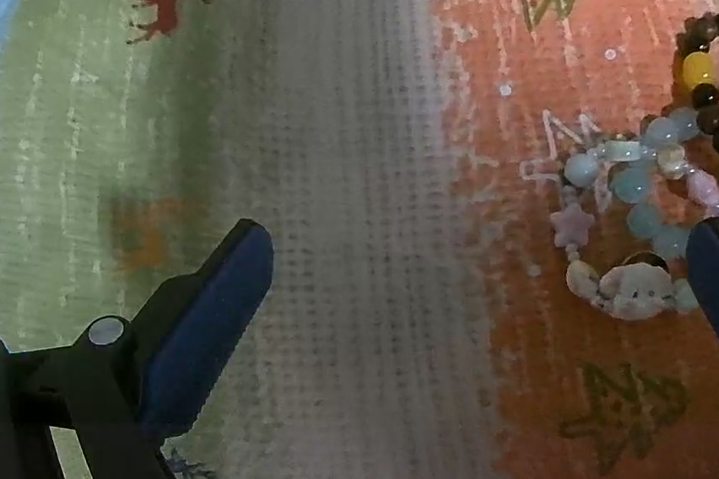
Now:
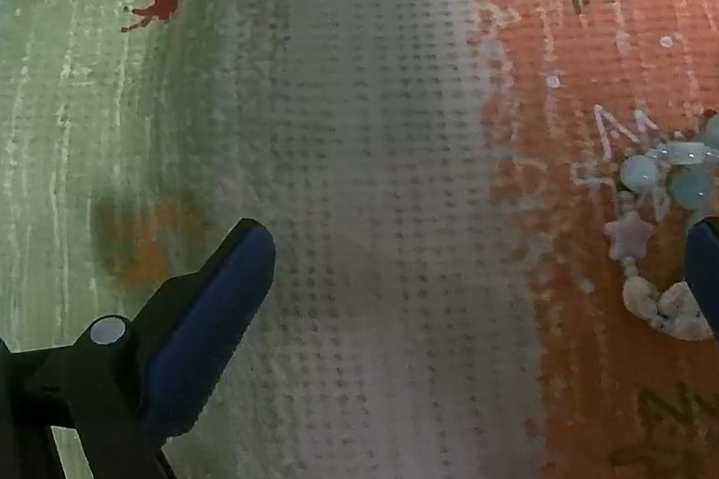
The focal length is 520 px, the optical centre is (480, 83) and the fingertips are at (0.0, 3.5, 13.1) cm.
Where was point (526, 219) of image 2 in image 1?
[479, 210]
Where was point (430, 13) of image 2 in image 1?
[400, 30]
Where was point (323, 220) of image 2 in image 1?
[303, 209]
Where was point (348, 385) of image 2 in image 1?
[321, 353]
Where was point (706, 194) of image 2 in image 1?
[645, 189]
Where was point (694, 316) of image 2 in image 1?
[632, 297]
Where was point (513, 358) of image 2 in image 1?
[466, 331]
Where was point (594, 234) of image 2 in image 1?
[540, 224]
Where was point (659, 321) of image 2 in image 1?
[599, 301]
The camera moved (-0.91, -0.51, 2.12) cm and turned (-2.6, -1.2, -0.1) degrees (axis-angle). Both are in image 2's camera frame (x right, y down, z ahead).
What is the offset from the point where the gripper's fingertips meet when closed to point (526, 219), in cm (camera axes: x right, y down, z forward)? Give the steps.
In image 1: (479, 210)
Lens distortion: small
Without the rotation = (479, 210) rotated by (2.6, 1.2, 0.1) degrees = (490, 185)
Parallax in x = 490 − 526 = -36 px
Pixels from centre = 490 − 480 = 10 px
Depth = (focal length × move right − pixels from centre × move ahead) / parallax = (520 × (-0.91) − 10 × 2.12) / (-36) = (-473.2 − 21.2) / (-36) = -494.4 / (-36) = 13.7 cm
Right of the camera = (x − centre x) × depth / focal length = (526 − 480) × 13.7 / 520 = 1.2 cm
Down from the camera = (y − centre y) × depth / focal length = (219 − 83) × 13.7 / 520 = 3.6 cm
Offset = (right, down, depth) − fingertips = (1.2, 3.6, 13.7) − (0.0, 3.5, 13.1) = (1.2, 0.1, 0.6) cm
Is that point where the fingertips would close? maybe
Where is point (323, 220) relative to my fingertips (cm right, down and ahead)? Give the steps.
In image 1: (303, 209)
Lens distortion: small
Without the rotation = (303, 209) rotated by (2.6, 1.2, 0.1) degrees = (317, 183)
Parallax in y = 183 − 220 = -37 px
Pixels from centre = 183 − 83 = 100 px
Depth = (focal length × move down − pixels from centre × move ahead) / parallax = (520 × (-0.51) − 100 × 2.12) / (-37) = (-265.2 − 212) / (-37) = -477.2 / (-37) = 12.9 cm
Right of the camera ≈ -4.1 cm
Down from the camera ≈ 3.6 cm
Offset = (right, down, depth) − fingertips = (-4.1, 3.6, 12.9) − (0.0, 3.5, 13.1) = (-4.1, 0.1, -0.2) cm
Is that point where the fingertips would close? maybe
